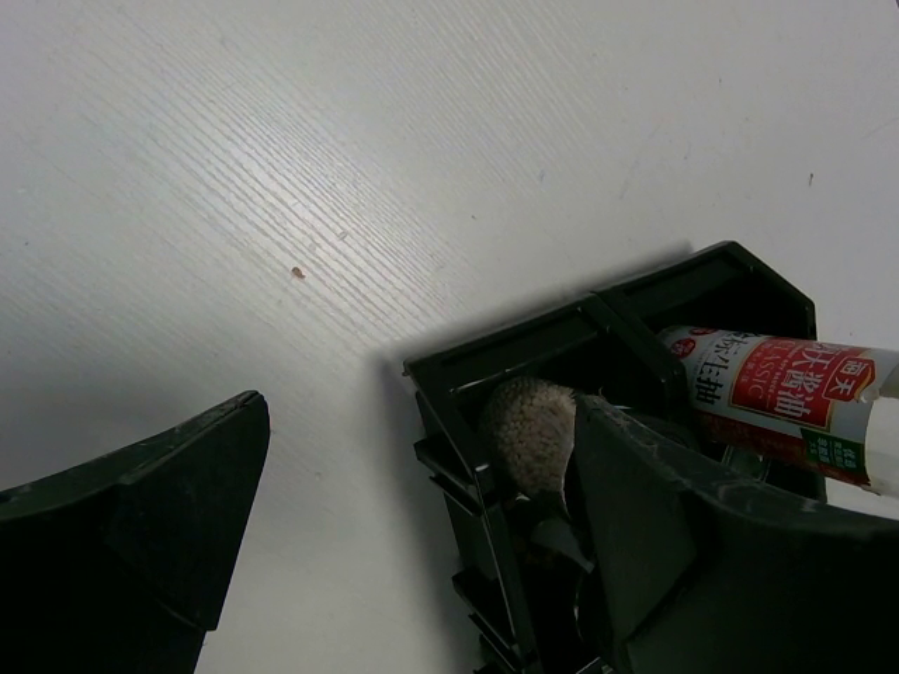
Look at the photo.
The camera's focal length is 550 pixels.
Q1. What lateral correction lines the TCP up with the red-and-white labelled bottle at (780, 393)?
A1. Probably 16.6 centimetres to the right.

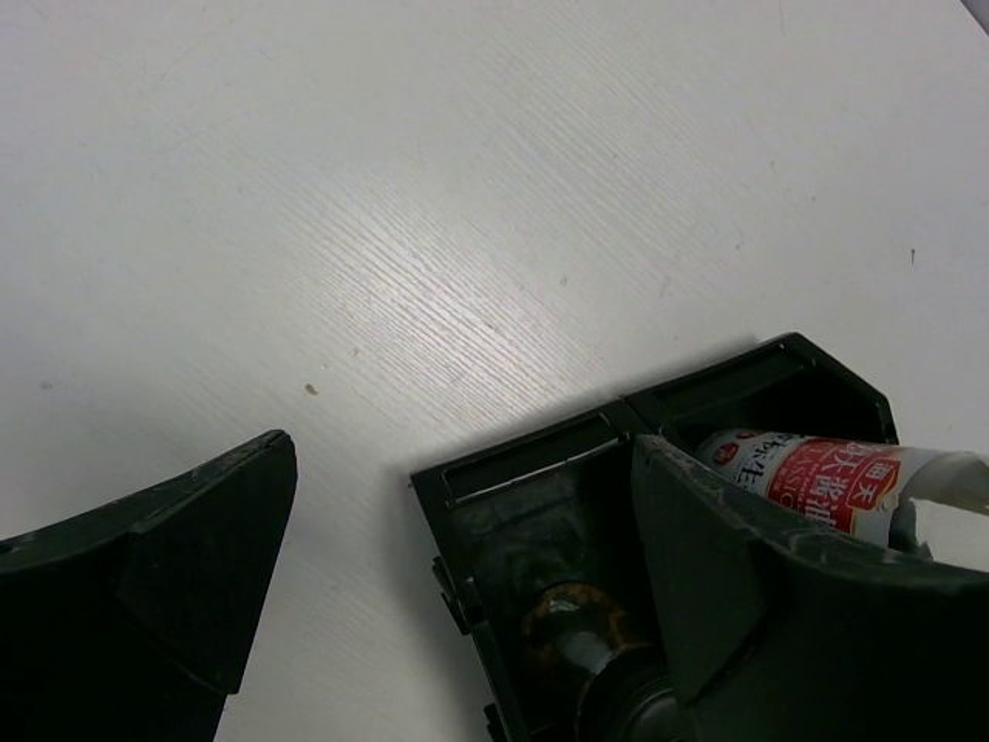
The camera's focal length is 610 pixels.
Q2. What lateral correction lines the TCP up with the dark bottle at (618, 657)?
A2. Probably 6.5 centimetres to the right.

